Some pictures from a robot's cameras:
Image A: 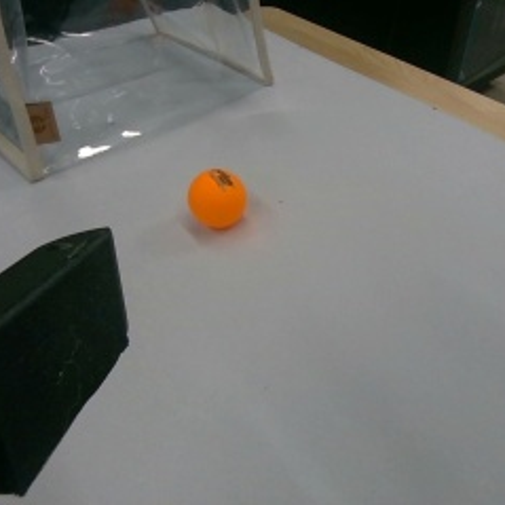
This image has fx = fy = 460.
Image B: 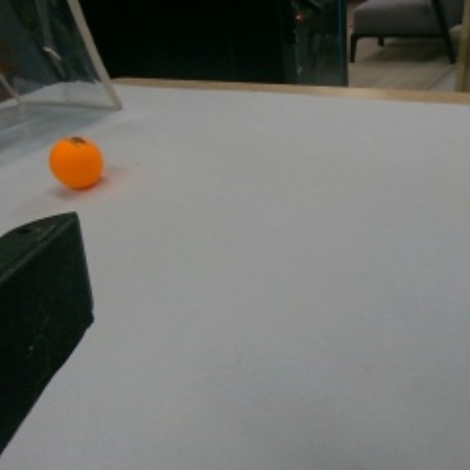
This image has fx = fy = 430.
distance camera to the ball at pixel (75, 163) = 32 cm
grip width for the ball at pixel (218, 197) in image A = 4 cm
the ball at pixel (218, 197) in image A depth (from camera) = 30 cm
